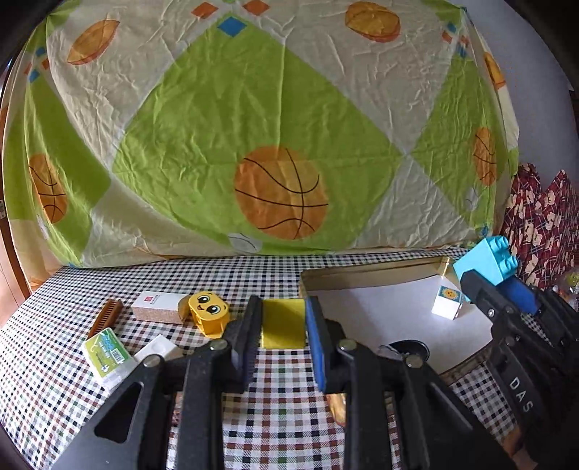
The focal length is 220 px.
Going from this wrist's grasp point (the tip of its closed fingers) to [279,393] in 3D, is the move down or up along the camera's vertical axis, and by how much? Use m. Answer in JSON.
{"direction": "down", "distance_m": 0.105}

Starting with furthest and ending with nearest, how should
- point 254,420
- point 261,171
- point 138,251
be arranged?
1. point 138,251
2. point 261,171
3. point 254,420

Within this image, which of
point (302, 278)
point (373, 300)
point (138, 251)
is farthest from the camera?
point (138, 251)

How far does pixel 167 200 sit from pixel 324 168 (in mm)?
271

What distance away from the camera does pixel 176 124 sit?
280 mm

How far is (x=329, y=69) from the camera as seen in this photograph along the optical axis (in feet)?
0.902

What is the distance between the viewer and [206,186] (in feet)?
1.085

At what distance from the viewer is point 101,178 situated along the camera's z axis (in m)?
0.305

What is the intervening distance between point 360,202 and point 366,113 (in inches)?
6.43

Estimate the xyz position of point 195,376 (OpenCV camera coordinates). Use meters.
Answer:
(-0.029, 0.043, 0.060)

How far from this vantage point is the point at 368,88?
11.57 inches

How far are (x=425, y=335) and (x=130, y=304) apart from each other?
0.429m

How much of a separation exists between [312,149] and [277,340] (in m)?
0.298

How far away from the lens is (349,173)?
354 millimetres

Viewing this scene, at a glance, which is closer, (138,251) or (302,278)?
(302,278)

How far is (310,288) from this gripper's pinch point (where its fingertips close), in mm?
181

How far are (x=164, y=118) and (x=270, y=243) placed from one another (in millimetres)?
293

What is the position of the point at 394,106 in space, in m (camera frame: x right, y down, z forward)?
(0.208, -0.261, 0.311)

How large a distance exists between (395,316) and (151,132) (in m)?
0.462

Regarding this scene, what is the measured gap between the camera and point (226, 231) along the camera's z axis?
384 mm

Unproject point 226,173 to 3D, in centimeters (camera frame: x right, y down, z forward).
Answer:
(-8.8, -11.6, 32.7)

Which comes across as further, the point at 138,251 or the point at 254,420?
the point at 138,251

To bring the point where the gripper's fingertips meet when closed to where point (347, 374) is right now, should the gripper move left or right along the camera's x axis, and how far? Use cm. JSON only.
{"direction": "right", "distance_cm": 2.4}

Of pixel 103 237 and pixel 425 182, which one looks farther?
pixel 425 182

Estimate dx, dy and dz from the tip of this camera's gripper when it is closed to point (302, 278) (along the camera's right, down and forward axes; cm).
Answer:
(2.5, 0.5, 14.6)

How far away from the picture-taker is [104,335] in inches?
7.34

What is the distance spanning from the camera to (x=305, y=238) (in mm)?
397
